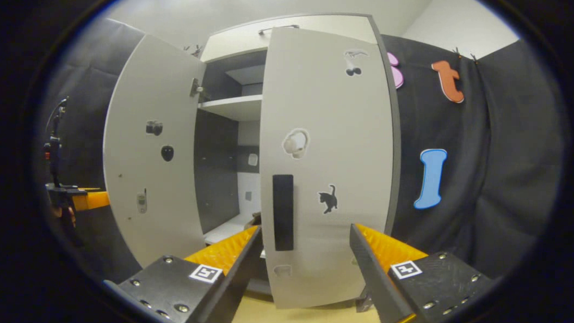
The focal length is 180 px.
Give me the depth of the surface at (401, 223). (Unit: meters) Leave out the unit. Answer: 0.666
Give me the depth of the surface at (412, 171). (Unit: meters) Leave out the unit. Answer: 0.630
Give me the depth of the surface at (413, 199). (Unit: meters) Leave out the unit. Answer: 0.640
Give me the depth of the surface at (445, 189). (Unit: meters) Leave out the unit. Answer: 0.580
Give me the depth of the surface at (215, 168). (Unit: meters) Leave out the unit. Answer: 0.555
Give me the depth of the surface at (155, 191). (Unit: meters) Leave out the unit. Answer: 0.305
